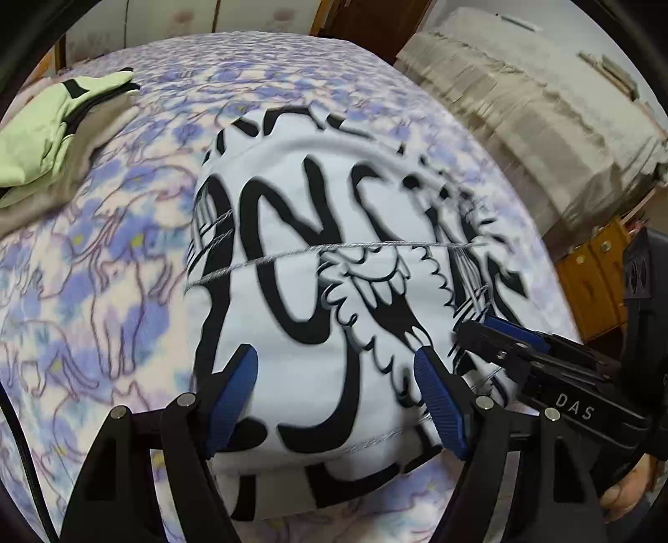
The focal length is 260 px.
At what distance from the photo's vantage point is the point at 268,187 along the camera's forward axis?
6.36 inches

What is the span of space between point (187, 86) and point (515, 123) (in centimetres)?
109.5

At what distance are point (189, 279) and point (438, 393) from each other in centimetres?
14.6

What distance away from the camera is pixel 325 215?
0.528ft

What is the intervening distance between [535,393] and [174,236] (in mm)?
271

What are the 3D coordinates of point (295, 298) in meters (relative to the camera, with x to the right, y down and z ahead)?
(-0.019, 0.008, 0.131)

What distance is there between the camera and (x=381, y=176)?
20.2cm

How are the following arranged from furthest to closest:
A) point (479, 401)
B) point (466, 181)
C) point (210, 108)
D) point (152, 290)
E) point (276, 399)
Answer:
point (466, 181) > point (210, 108) > point (152, 290) > point (276, 399) > point (479, 401)

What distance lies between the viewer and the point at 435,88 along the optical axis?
38.45 inches

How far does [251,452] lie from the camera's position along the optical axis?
0.10 meters

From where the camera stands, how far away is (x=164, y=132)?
9.40 inches

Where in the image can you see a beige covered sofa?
(542, 117)

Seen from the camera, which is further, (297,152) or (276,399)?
(297,152)

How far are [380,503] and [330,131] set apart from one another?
29.8 cm

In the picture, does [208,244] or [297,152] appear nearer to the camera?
[208,244]

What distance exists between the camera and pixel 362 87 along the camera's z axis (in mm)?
455

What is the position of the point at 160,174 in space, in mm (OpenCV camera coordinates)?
(-185, -117, 211)

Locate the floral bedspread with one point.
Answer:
(104, 267)

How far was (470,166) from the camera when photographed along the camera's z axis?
0.39 metres
